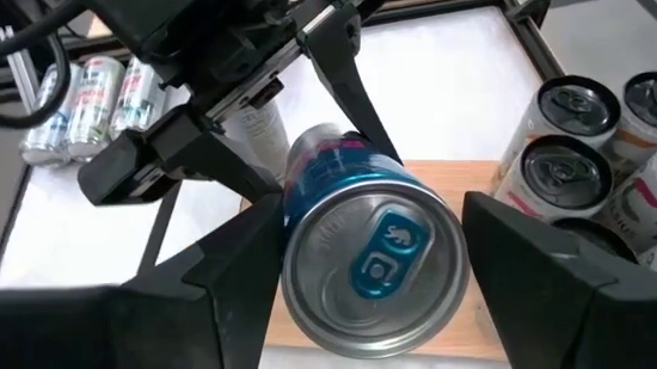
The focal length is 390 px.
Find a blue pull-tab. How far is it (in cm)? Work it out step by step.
Position in the image: (382, 263)
Edge pixels: (363, 296), (411, 220)
Span in the image = sqrt((411 - 363)**2 + (296 - 220)**2) = 90 px
Real span ~ 2.3 cm
Depth = focal length * real span / span in the image = 390 * 2.3 / 90 = 10.0 cm
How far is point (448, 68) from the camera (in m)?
0.551
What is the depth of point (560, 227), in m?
0.227
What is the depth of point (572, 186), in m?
0.236
